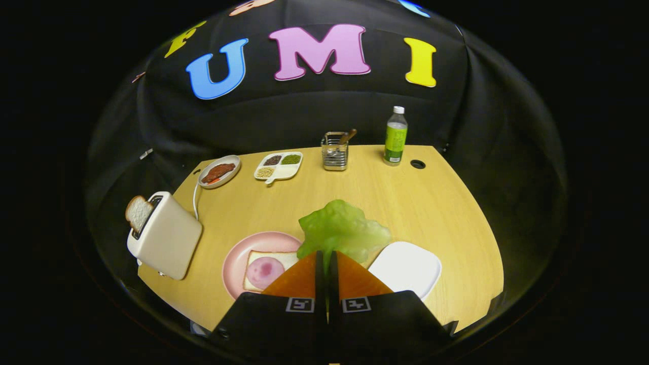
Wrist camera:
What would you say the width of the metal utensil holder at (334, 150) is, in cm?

8 cm

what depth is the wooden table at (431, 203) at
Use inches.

15 in

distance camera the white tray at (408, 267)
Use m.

0.25 m

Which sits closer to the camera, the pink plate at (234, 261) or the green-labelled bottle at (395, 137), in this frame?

the pink plate

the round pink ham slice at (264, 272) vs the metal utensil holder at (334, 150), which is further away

the metal utensil holder

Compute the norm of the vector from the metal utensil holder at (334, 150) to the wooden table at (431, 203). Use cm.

32 cm

